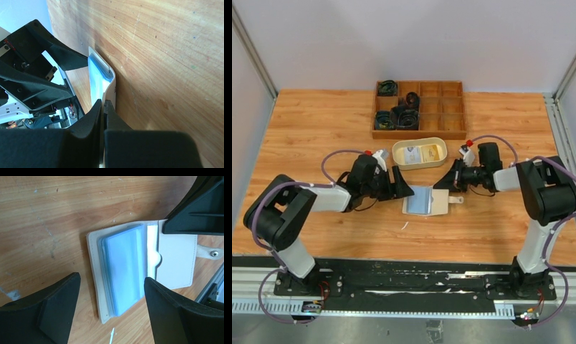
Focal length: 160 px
### What's the lateral misalignment of the credit cards seen at column 123, row 270 relative to the jaws?
right: 0.016m

### To grab the card holder seen at column 175, row 260, do I steer left or right?
Options: left | right
right

